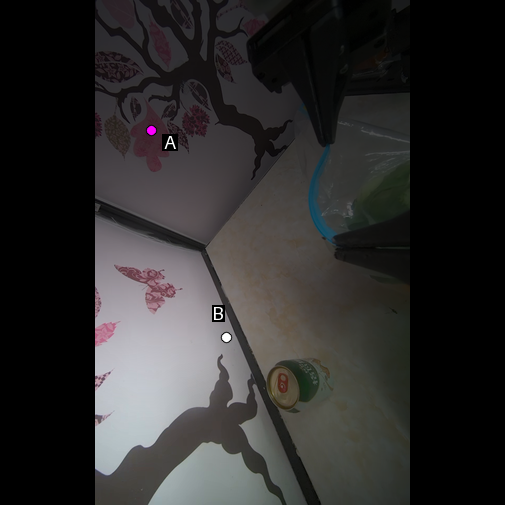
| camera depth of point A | 53.7 centimetres |
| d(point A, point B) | 65.4 centimetres |
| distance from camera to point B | 50.8 centimetres |
